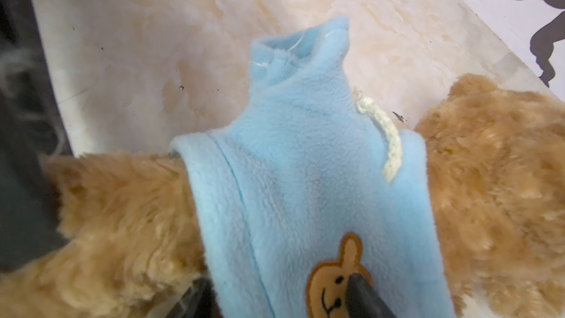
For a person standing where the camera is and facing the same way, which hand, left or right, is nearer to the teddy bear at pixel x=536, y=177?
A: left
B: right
B: right
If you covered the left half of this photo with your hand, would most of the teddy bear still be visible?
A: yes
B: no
A: yes
